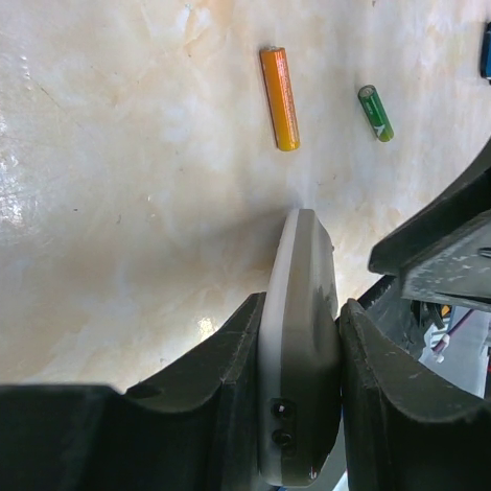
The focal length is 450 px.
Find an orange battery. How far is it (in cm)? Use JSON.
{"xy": [273, 56], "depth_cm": 18.5}
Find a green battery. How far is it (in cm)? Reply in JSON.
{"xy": [369, 98], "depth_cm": 26.5}
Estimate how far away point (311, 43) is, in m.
0.217
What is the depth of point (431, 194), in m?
0.418
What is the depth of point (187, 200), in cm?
16.8
